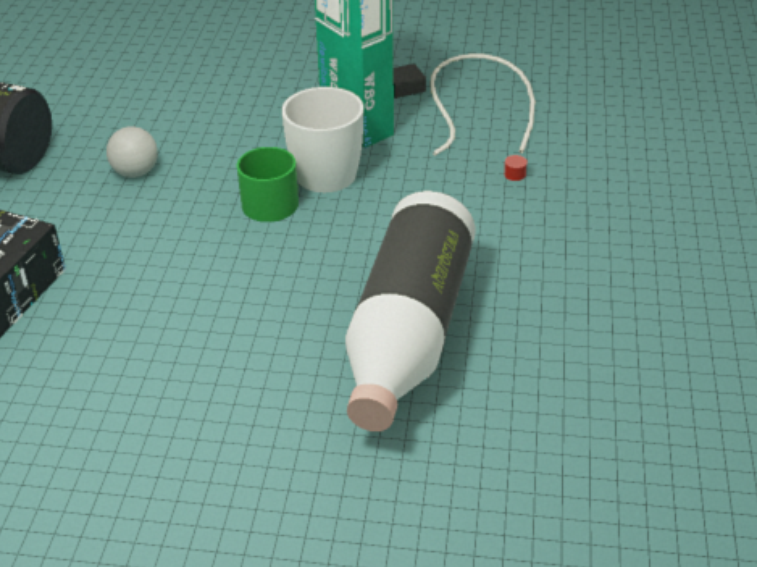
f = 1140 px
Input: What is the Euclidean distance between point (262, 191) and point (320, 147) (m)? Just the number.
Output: 0.06
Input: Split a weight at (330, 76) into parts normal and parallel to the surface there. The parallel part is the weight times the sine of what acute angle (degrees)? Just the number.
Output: 90
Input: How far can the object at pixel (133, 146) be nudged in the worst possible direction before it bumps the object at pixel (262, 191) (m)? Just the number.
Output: 0.08
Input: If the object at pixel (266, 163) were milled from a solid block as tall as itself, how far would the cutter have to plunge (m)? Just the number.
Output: 0.03
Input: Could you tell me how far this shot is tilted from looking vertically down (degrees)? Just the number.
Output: 49
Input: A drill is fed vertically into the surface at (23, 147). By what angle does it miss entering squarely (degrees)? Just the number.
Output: 90
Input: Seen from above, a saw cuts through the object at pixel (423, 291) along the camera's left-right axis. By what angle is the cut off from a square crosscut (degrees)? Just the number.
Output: 15
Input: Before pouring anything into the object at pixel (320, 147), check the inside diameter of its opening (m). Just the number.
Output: 0.06
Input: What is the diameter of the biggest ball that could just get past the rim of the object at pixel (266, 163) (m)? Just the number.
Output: 0.04
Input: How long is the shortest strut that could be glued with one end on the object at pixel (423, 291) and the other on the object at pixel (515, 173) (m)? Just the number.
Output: 0.12
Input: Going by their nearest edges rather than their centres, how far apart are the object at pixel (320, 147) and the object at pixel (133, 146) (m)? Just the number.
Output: 0.11
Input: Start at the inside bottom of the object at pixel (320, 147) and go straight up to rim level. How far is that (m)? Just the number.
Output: 0.06
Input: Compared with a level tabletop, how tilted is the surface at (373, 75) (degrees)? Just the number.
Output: 90
